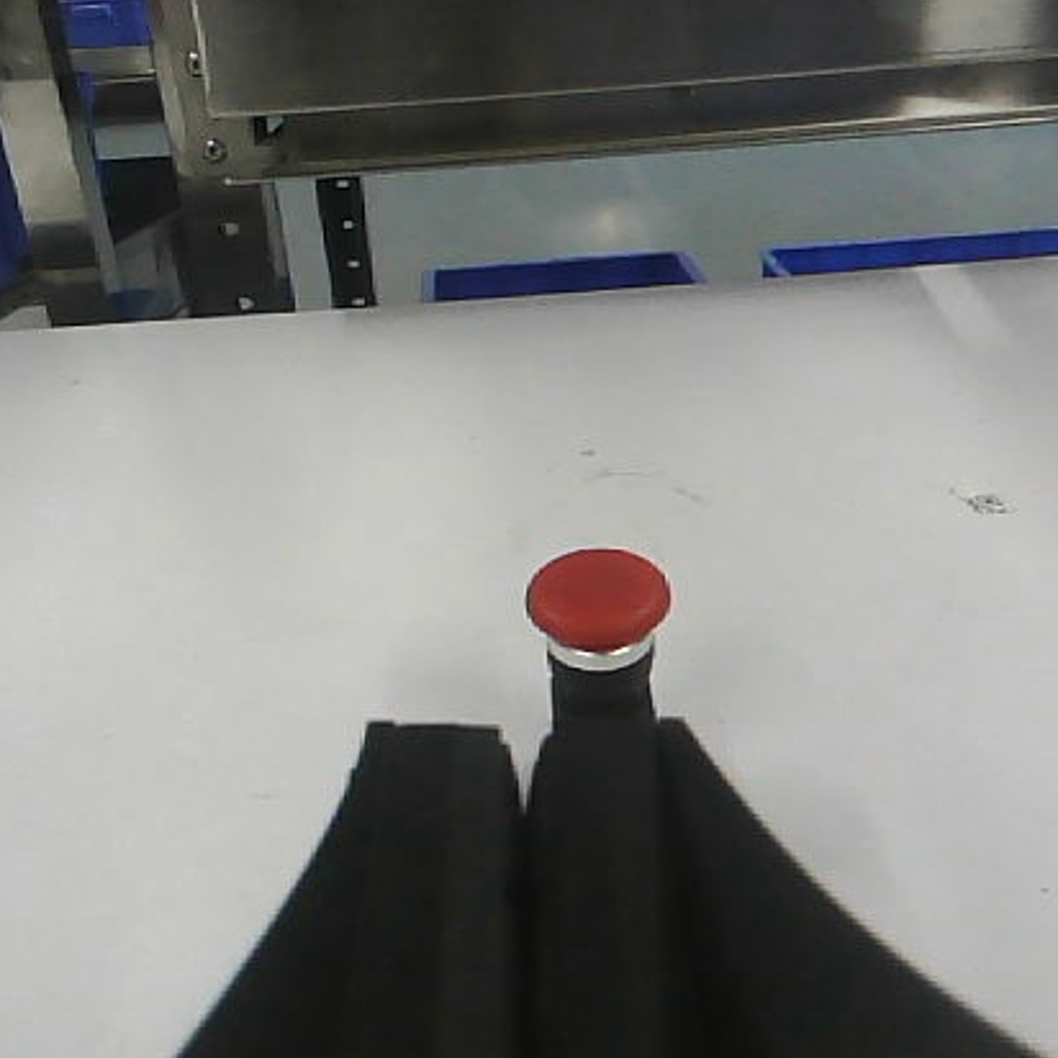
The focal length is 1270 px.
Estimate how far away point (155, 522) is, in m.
0.490
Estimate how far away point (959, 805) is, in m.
0.361
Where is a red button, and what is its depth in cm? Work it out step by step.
Location: (597, 597)
Opposite edges: (527, 600), (668, 600)
Size in the image = 668 - 527 = 141 px
Actual size ≈ 3.6 cm
Distance = focal length * actual size / size in the image = 1270 * 3.6 / 141 = 32.4 cm
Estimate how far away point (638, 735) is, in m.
0.105
